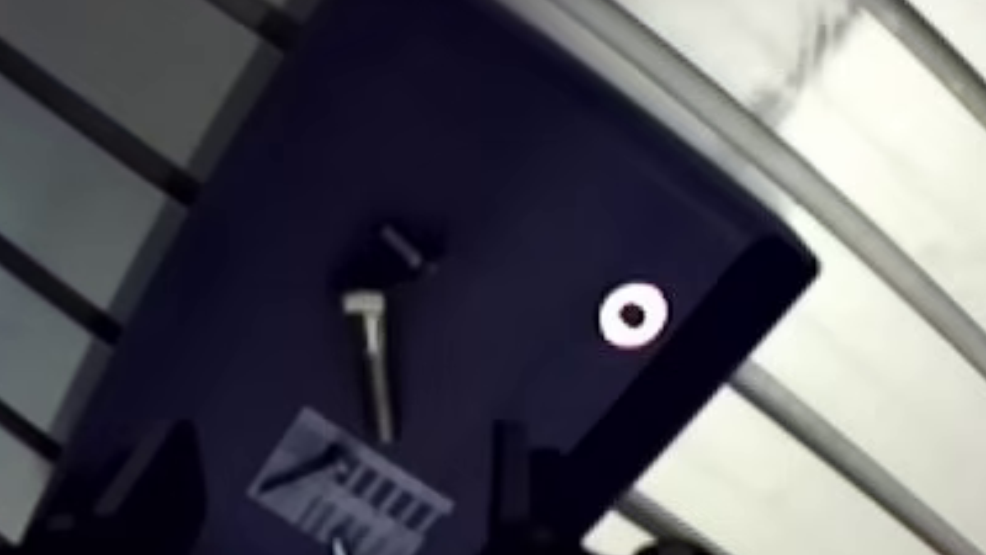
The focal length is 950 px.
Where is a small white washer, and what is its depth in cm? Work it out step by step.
Location: (632, 307)
Edges: (633, 282), (633, 349)
Size in the image = 349 - 282 = 67 px
True size ≈ 1.7 cm
Distance = focal length * true size / size in the image = 950 * 1.7 / 67 = 24.1 cm
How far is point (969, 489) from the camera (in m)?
0.264
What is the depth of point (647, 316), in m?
0.242
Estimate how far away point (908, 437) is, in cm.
25.8
